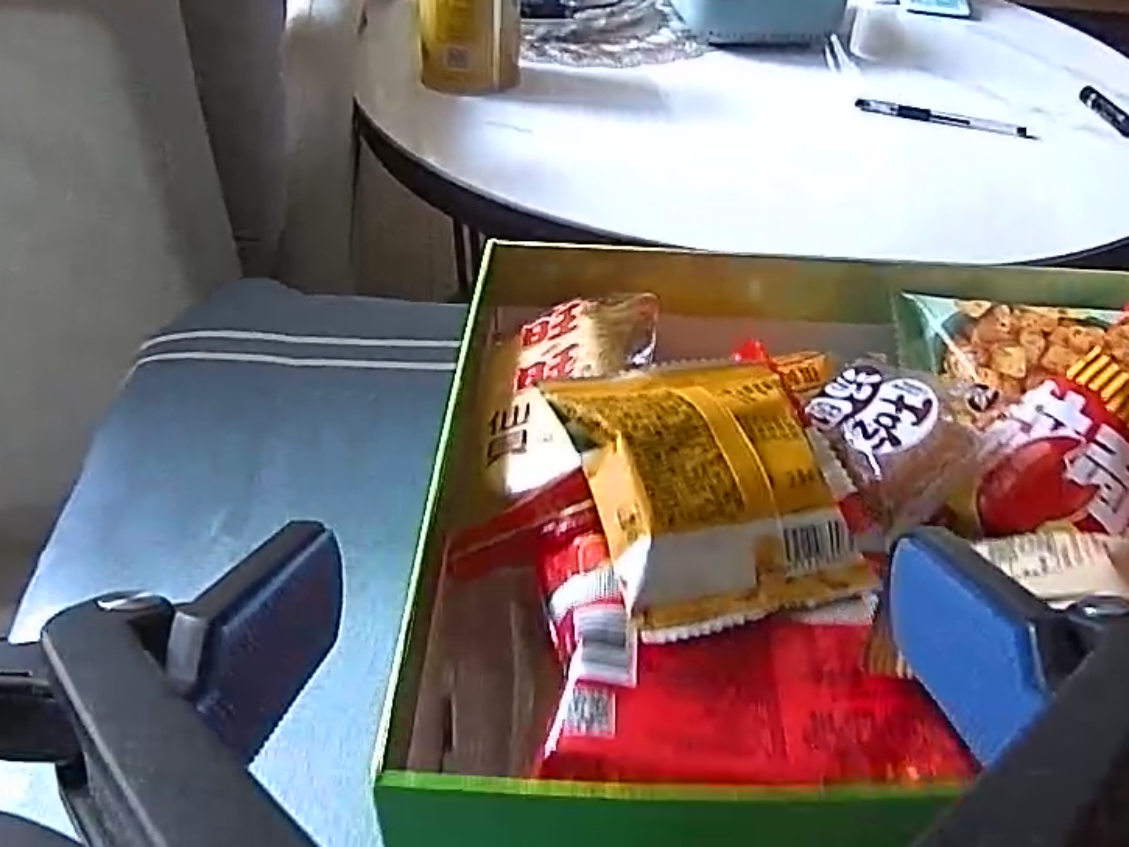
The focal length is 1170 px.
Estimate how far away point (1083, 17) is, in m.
2.204
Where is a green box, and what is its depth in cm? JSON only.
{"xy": [455, 432], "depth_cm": 29.0}
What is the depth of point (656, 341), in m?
0.360
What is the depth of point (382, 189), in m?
0.897
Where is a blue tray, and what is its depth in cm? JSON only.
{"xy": [763, 10], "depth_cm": 102.9}
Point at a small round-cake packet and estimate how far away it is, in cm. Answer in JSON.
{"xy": [899, 424], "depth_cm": 28.8}
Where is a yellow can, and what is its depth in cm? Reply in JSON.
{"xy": [471, 11], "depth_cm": 90.2}
